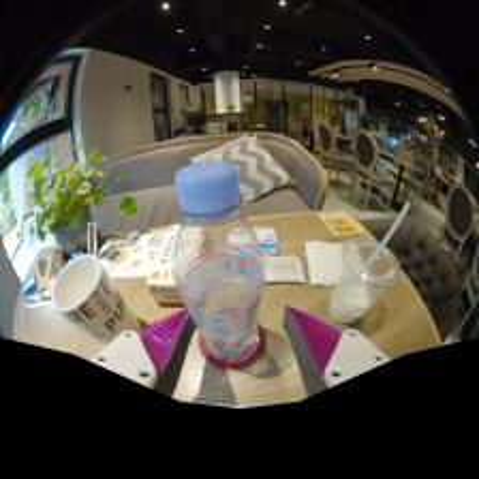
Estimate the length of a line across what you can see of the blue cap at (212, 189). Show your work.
True span ≈ 3.0 cm
Endpoints: (176, 189), (238, 189)
Span in the image = 238 - 176 = 62 px
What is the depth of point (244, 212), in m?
0.942
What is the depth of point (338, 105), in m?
4.459
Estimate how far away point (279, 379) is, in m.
0.174
